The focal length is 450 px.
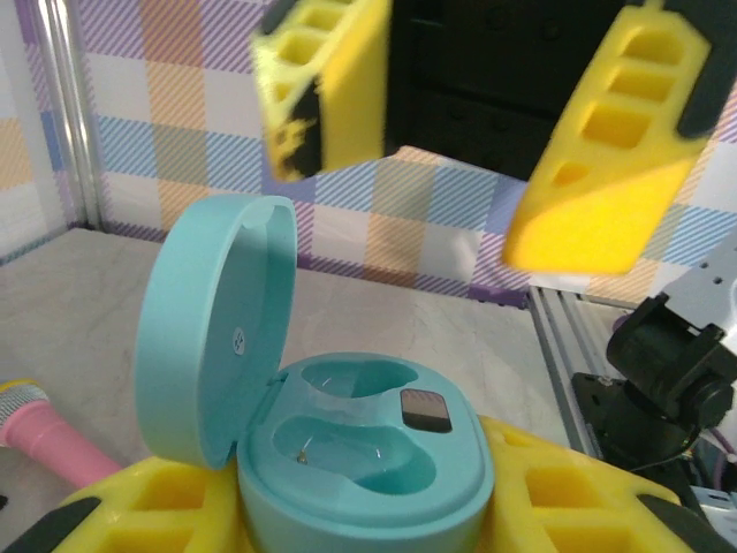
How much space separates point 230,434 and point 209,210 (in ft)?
0.109

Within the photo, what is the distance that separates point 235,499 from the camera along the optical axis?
0.061 metres

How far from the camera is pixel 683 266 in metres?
0.663

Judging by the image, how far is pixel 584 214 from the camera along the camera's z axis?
3.23 inches

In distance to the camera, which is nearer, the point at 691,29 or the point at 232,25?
the point at 691,29

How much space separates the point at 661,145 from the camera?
81 mm

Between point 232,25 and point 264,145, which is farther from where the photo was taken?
point 264,145

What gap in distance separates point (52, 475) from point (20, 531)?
0.141ft

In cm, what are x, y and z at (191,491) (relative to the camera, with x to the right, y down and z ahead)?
(-2.5, 3.1, 6.6)

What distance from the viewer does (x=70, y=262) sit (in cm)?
61.6

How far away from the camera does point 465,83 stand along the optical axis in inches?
5.90

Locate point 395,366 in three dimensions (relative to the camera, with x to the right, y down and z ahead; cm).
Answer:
(0.7, 1.9, 9.9)

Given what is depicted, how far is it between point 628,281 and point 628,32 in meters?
0.690

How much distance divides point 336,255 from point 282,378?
0.661m

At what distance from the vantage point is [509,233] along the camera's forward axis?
0.084 m

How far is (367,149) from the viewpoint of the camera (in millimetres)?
146

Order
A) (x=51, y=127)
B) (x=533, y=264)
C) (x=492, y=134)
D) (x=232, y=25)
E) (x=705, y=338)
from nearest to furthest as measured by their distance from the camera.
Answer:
1. (x=533, y=264)
2. (x=492, y=134)
3. (x=705, y=338)
4. (x=232, y=25)
5. (x=51, y=127)

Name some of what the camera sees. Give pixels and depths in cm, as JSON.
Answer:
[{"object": "long pink stick", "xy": [46, 432], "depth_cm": 33.4}]
